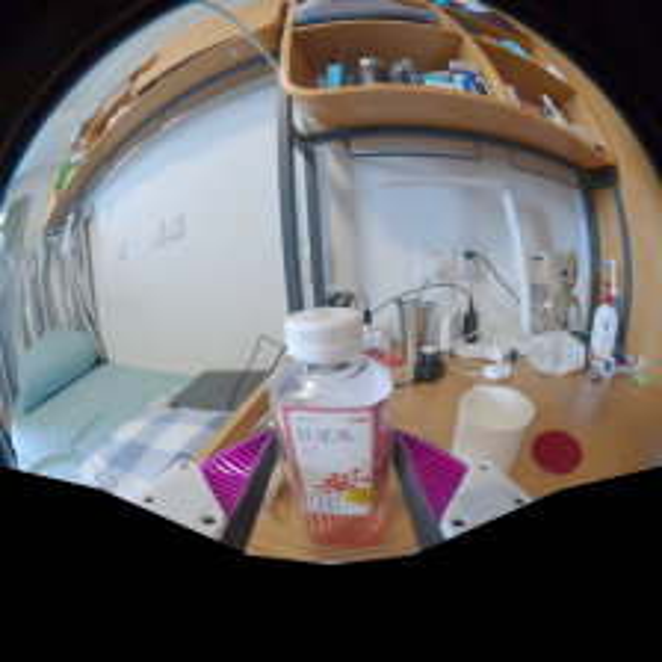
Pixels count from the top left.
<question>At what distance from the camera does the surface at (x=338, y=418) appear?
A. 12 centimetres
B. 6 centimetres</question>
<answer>A</answer>
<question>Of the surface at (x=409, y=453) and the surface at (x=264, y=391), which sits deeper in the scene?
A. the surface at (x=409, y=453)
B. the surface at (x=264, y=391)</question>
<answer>B</answer>
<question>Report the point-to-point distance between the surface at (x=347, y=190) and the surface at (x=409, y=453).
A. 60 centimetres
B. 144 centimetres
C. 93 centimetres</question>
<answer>A</answer>
